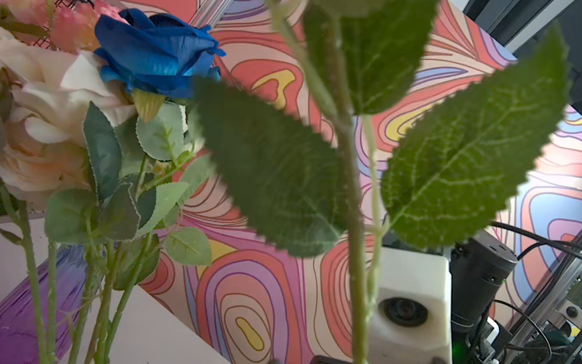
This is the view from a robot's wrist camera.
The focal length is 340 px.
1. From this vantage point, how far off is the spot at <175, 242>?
13.3 inches
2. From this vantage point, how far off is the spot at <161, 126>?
8.9 inches
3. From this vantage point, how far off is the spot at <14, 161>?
8.6 inches
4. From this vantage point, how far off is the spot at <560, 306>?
26.6 inches
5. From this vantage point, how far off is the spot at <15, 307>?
20.6 inches
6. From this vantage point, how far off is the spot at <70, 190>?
8.9 inches
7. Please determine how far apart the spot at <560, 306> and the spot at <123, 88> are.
36.0 inches
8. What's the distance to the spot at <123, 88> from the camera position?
8.6 inches
